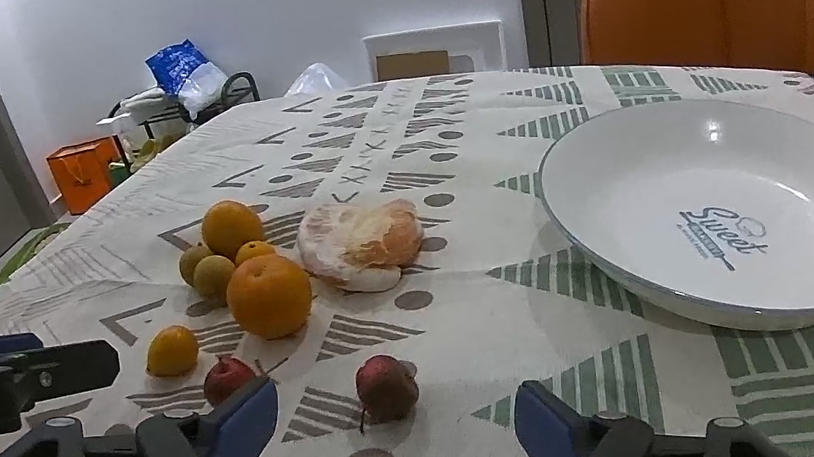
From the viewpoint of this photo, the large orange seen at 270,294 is 25.2 cm away.
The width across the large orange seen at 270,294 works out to 4.2 cm.
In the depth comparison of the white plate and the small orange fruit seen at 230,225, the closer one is the white plate.
